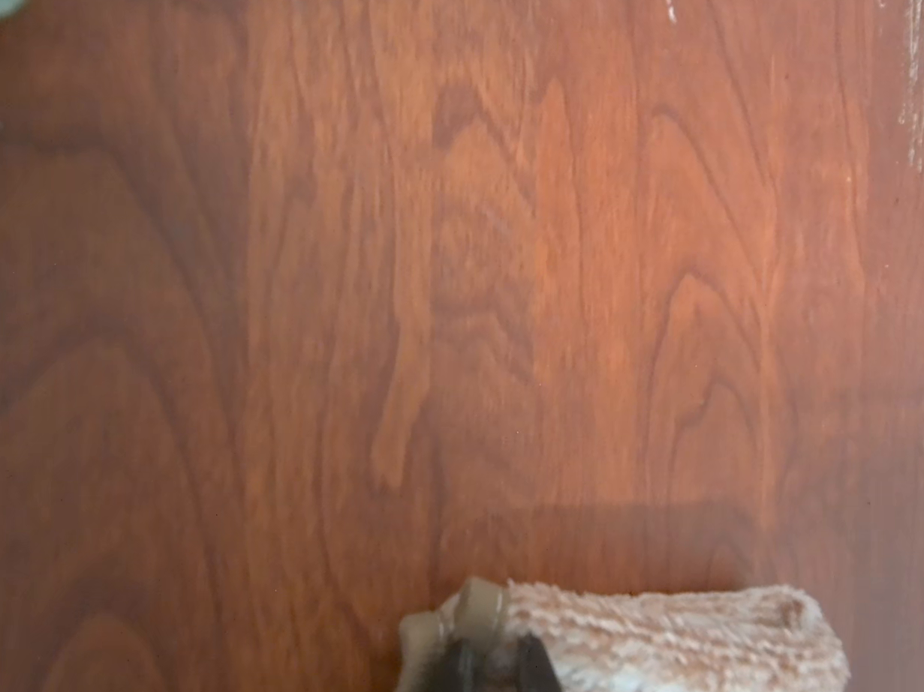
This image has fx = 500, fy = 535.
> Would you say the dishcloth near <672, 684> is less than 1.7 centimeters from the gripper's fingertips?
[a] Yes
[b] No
[b]
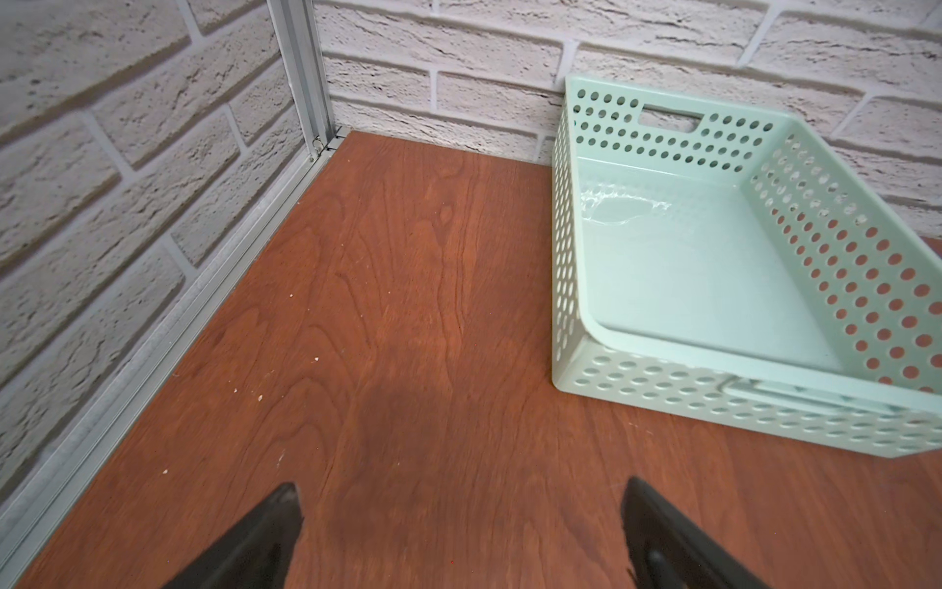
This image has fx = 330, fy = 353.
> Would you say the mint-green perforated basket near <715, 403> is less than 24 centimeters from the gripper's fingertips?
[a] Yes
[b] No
[a]
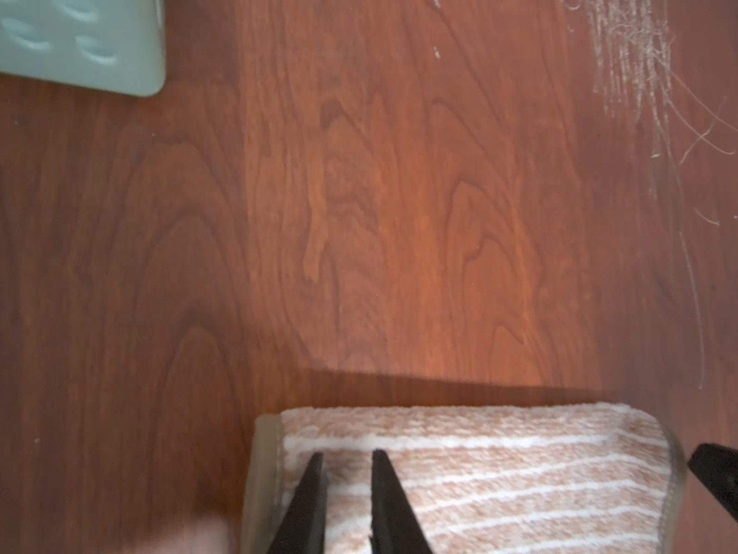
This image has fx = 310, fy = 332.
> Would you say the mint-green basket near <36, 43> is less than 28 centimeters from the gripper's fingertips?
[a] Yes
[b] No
[a]
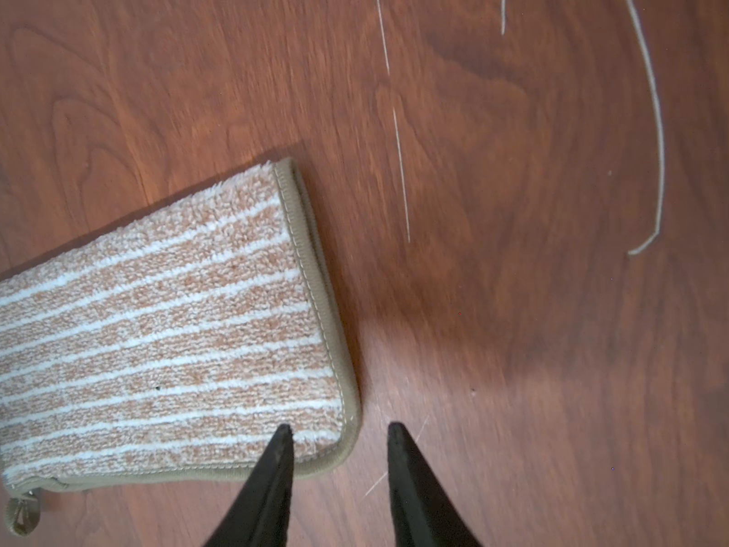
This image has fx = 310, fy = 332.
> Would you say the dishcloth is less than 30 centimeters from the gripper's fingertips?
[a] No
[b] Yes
[b]
